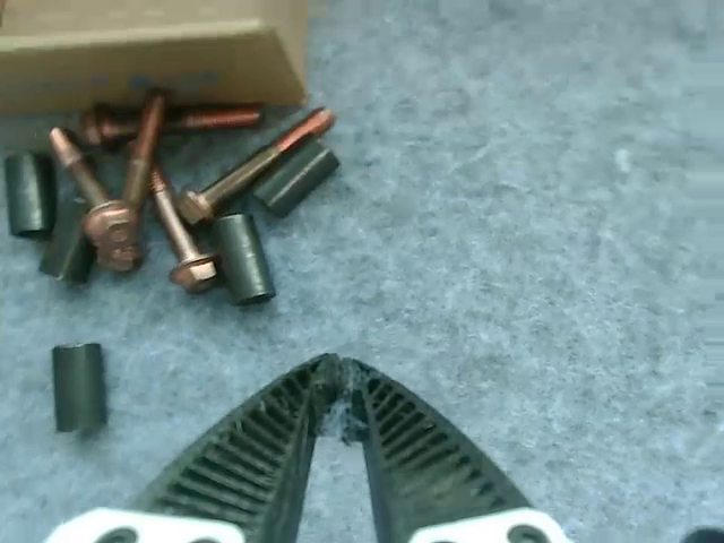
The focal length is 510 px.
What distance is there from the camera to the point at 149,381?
211mm

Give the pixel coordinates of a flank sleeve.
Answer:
(242, 259)

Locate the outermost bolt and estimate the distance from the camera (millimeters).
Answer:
[255,169], 209 millimeters

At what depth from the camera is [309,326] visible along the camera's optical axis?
0.21 m

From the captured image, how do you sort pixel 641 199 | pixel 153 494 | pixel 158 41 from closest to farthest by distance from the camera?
1. pixel 153 494
2. pixel 158 41
3. pixel 641 199

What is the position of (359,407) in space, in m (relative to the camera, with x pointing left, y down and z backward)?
(0.004, 0.029, -0.111)

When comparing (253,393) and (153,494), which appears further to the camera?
(253,393)

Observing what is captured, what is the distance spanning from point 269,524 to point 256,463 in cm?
1.3

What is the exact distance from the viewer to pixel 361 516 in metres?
0.19

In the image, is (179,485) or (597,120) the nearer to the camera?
(179,485)

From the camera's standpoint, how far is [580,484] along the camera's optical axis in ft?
0.62

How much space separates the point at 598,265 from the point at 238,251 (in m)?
0.14

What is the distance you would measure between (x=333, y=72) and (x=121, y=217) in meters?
0.11

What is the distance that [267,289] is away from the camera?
199 mm

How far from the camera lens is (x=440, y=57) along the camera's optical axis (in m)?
0.22

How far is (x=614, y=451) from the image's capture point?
188mm

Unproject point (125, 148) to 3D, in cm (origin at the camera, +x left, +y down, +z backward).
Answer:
(11.1, -5.5, -22.8)

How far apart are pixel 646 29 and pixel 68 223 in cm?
25.0

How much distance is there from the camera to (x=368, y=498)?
0.640 ft
